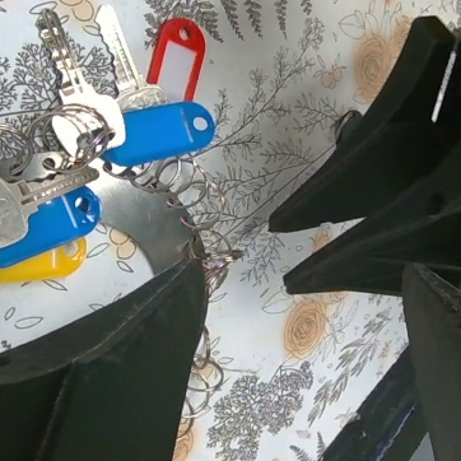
**Question:** Would the gripper be moving away from the blue tag at (167, 130) if it traveled left? True or false?
**Answer:** false

**Question:** fingertips short of the blue tag at (167, 130) after moving the gripper 4 cm forward? True or false?
**Answer:** true

**Question:** Would the gripper's fingertips need to travel 8 cm or less in a straight line to reach the red tag at (181, 41)? True or false?
**Answer:** false

**Question:** In the camera image, is the red tag at (181, 41) up or down from the blue tag at (167, 130)?
**Answer:** up

